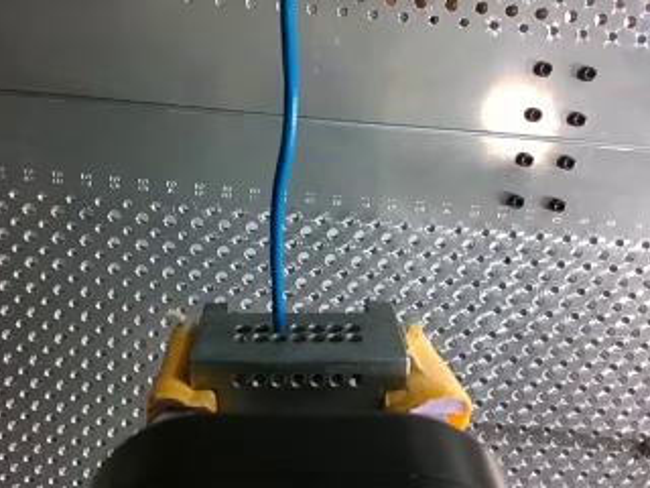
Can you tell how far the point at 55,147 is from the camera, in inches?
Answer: 16.5 inches or so.
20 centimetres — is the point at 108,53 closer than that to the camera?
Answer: No.
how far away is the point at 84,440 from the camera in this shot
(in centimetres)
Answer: Around 48.5 centimetres.
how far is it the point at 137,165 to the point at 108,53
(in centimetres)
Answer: Somewhere around 7.6 centimetres.
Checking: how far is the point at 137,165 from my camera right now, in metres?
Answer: Looks like 0.427 metres.
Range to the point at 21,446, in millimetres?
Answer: The depth is 483 millimetres.
